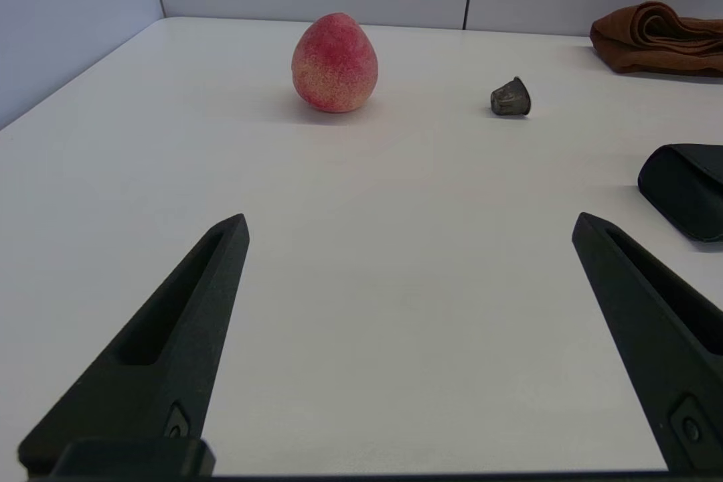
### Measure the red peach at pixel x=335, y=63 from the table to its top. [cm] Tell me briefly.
It stands 7.2 centimeters high.

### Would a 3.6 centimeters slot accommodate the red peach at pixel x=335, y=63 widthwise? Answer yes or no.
no

